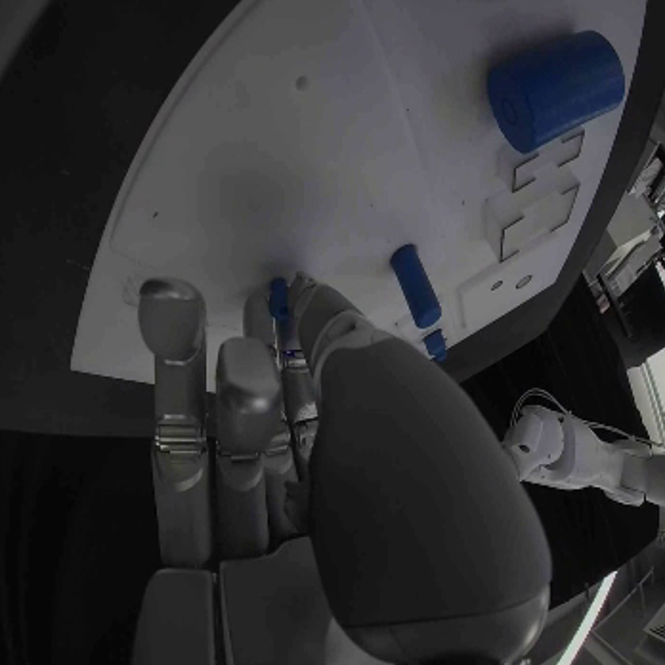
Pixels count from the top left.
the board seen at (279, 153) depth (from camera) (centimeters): 8.1
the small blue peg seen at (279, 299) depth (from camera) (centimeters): 12.3
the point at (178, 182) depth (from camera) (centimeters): 7.2
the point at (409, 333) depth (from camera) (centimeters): 25.3
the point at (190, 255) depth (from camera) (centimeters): 9.7
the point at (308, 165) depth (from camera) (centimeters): 8.8
